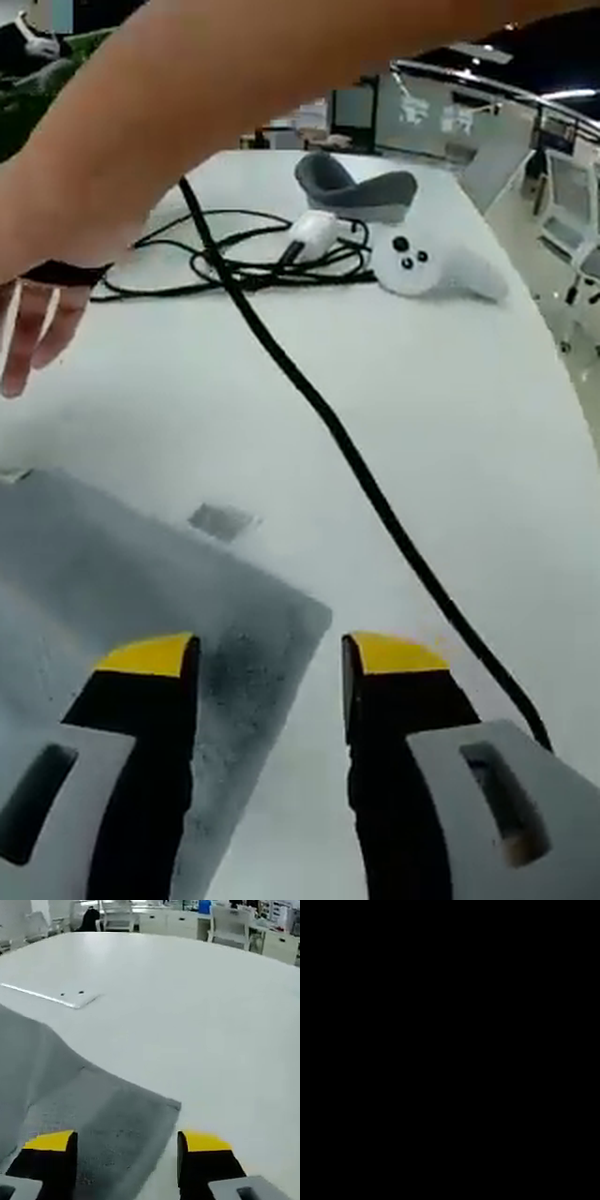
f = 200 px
i need the depth for pixel (179, 1013)
[A] 0.274 m [B] 0.170 m
A
What's the straight distance from pixel (273, 985) over to pixel (155, 1086)?
[A] 0.121 m [B] 0.216 m [C] 0.068 m [D] 0.385 m
D
Say how far pixel (179, 1013) is from pixel (38, 901).
[A] 4.694 m [B] 2.895 m [C] 7.610 m [D] 1.785 m
A
What distance separates pixel (21, 1058) from the camera?
[A] 0.324 m [B] 0.198 m [C] 0.121 m
B
how much further back is pixel (13, 905) compared to pixel (93, 1183)
[A] 1.070 m [B] 4.724 m [C] 2.880 m [D] 1.755 m
C
Range to pixel (155, 1086)?
[A] 0.097 m [B] 0.334 m [C] 0.620 m [D] 0.180 m
D
Which is more close to camera, pixel (38, 901) or pixel (273, 985)?
[A] pixel (38, 901) [B] pixel (273, 985)
B
